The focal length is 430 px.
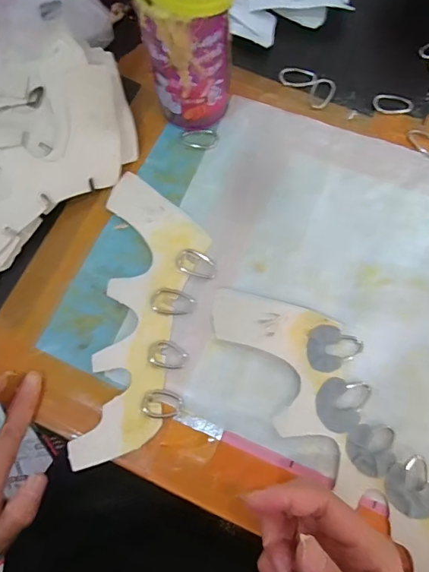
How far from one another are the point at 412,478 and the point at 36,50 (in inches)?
16.71

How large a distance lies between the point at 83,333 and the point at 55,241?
84 millimetres

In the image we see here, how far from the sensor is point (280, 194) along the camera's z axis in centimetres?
35.8

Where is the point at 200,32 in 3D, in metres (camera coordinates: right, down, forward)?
(-0.010, -0.171, 0.280)

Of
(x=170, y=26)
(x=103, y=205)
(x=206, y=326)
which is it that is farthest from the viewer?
(x=103, y=205)

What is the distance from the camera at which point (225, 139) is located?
378mm

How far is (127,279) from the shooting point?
34.4cm

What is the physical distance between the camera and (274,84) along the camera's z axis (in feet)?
1.294

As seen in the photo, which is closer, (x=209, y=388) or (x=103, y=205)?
(x=209, y=388)

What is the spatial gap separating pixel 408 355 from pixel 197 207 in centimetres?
19.9

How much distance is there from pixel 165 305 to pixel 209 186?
111 millimetres

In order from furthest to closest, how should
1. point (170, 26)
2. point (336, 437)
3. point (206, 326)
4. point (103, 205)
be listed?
point (103, 205) → point (206, 326) → point (336, 437) → point (170, 26)

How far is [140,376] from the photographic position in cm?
32.2

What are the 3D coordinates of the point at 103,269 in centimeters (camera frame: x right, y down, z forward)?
(-9.0, -1.4, 34.8)

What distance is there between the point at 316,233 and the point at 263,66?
18.3 cm

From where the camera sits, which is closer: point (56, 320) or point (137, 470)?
point (137, 470)

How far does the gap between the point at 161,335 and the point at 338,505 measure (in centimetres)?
16.2

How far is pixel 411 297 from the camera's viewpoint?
318 millimetres

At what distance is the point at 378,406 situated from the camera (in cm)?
30.4

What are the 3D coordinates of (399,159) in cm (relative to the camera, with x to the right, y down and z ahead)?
(15.9, -10.8, 36.1)

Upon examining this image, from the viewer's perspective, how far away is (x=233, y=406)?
0.311 meters

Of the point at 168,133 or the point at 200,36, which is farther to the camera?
the point at 168,133

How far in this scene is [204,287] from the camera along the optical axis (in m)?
0.340
